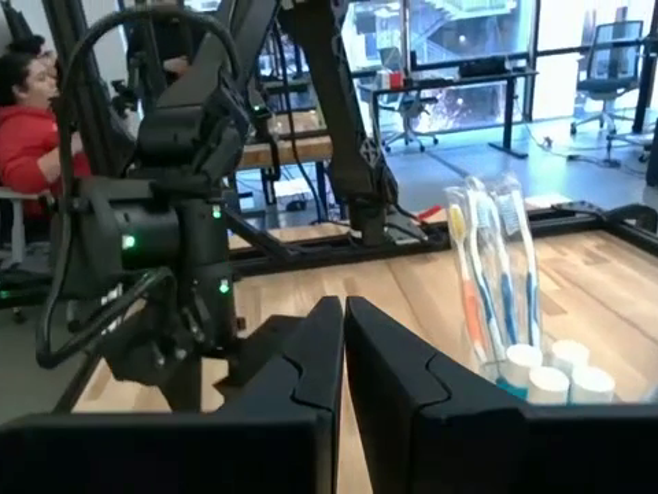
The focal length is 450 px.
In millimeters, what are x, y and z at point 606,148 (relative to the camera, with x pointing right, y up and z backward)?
(2350, 833, -3867)

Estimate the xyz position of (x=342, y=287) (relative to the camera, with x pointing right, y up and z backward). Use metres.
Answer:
(0.017, -0.055, -0.617)

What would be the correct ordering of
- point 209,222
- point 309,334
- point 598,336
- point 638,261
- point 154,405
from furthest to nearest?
point 638,261, point 598,336, point 154,405, point 209,222, point 309,334

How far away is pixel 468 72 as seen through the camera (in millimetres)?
4261

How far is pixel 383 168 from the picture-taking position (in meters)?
0.635

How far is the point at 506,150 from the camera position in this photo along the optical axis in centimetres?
430.0

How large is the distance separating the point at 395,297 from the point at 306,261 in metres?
0.158

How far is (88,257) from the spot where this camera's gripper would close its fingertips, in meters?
0.216

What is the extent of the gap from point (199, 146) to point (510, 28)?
16.141 ft

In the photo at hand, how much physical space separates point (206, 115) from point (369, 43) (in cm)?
449.4

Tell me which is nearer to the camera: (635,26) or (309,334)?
(309,334)

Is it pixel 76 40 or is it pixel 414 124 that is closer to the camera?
pixel 76 40

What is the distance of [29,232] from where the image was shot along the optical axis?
2006 mm

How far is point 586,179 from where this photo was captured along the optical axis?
3.397 m

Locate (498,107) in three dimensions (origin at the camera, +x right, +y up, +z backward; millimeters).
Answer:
(1666, 1376, -4464)

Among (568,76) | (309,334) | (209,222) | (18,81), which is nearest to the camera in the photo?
(309,334)

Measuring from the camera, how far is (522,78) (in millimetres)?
4448

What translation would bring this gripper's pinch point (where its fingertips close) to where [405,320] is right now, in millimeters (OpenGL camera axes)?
(83, -68, -420)

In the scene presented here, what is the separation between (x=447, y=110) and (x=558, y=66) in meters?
1.217

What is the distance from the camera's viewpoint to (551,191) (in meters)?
3.236

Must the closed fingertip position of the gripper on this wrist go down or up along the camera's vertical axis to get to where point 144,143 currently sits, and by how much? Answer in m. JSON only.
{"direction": "up", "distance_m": 0.093}

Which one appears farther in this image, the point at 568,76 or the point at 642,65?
the point at 568,76

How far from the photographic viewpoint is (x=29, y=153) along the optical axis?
1837 millimetres

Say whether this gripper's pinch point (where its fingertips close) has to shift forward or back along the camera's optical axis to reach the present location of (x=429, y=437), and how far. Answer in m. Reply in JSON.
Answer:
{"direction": "back", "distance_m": 0.052}

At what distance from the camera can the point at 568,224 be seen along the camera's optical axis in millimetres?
705

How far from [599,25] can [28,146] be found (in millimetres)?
4884

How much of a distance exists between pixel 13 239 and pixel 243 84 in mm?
2106
